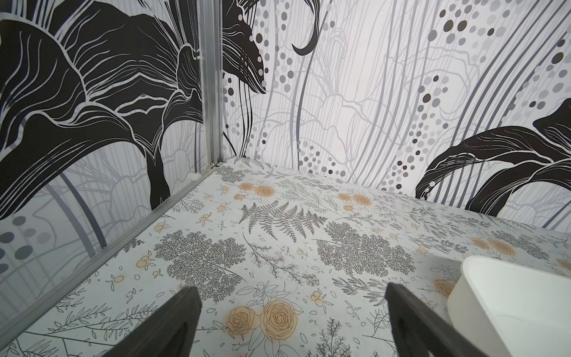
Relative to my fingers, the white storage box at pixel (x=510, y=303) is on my right.
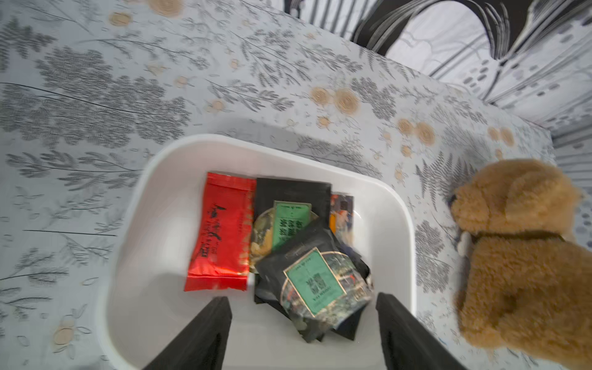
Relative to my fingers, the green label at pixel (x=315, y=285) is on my right.
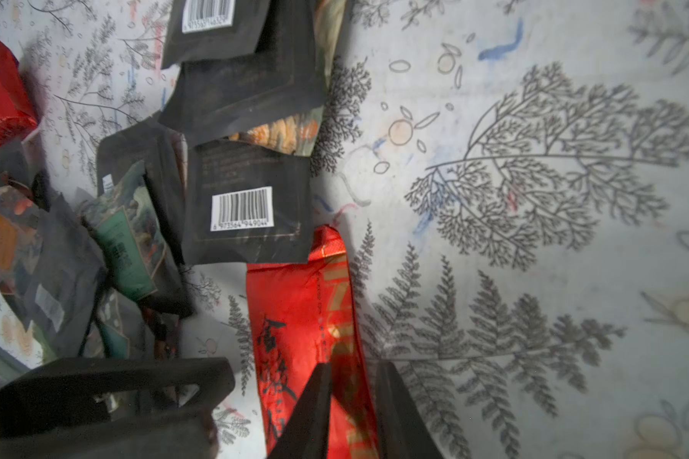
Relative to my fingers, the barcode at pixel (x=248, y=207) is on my left.
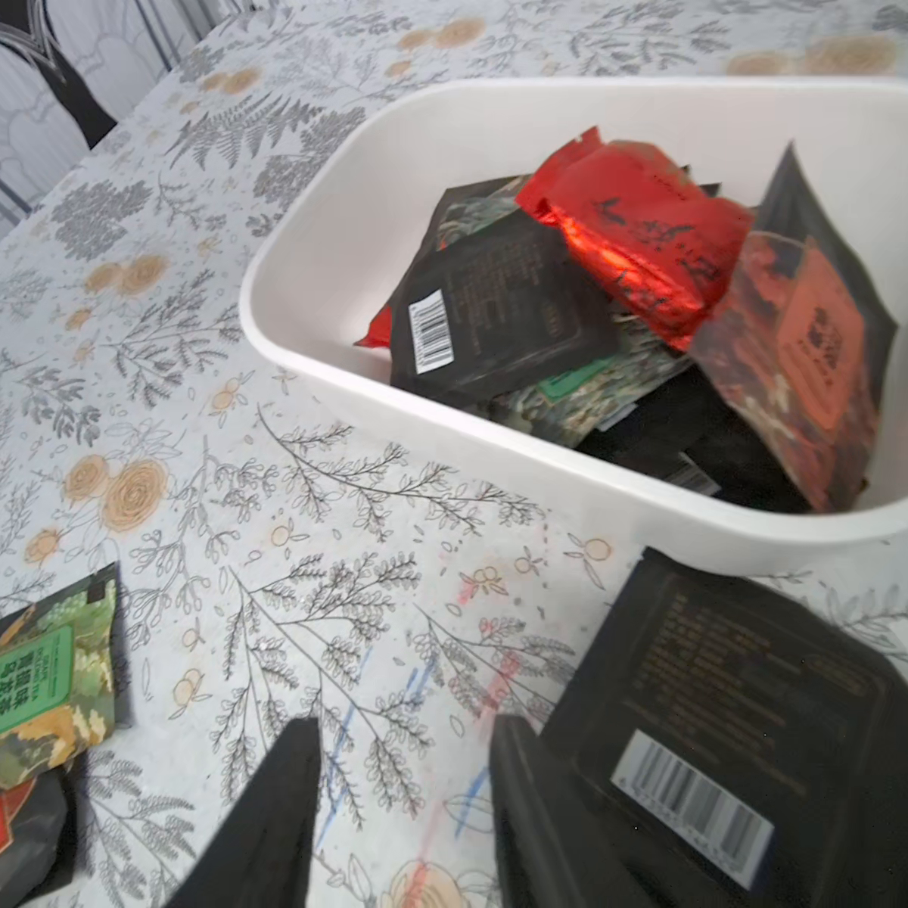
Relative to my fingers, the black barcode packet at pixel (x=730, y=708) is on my right.
